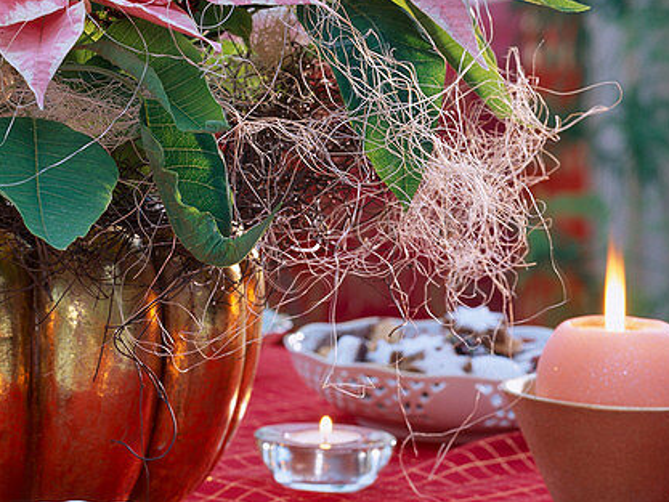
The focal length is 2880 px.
What depth would a depth sensor at the camera report for the white bowl at column 406, row 388? Answer in a sentence. -> I'd estimate 1.72 m.
Compute the norm of the vector from the gold ceramic pot at column 2, row 369 to the white bowl at column 406, row 388. Answer in a sentence. -> It's about 0.39 m.
What's the camera depth reading for the gold ceramic pot at column 2, row 369? Tell me briefly. -> 1.41 m.
What's the depth of point column 573, row 421 in this frame? Answer in a sentence. -> Point column 573, row 421 sits about 1.49 m away.
